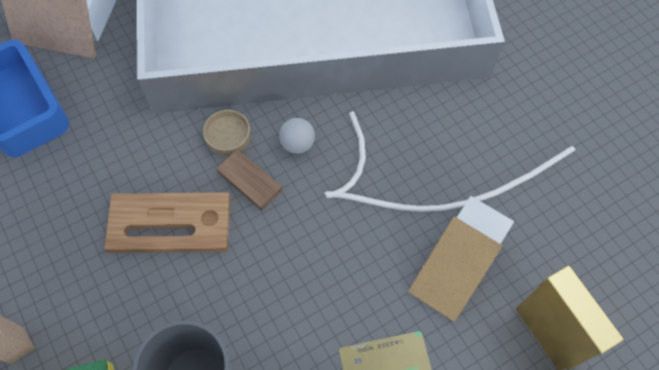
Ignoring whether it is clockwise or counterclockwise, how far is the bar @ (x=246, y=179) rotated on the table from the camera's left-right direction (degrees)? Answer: 42°
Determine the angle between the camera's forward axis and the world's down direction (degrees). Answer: 24°
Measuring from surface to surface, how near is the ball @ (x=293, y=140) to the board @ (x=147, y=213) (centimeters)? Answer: 7.9 centimetres
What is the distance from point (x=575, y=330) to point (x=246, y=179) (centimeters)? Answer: 36.8 centimetres
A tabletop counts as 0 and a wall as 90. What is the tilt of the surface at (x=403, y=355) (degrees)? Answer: 0°
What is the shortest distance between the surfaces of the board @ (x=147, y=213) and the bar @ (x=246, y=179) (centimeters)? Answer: 1.1 centimetres
